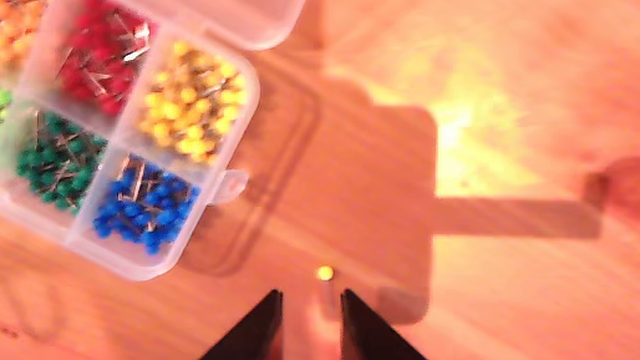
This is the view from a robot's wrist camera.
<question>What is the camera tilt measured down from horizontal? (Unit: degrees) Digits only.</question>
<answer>75</answer>
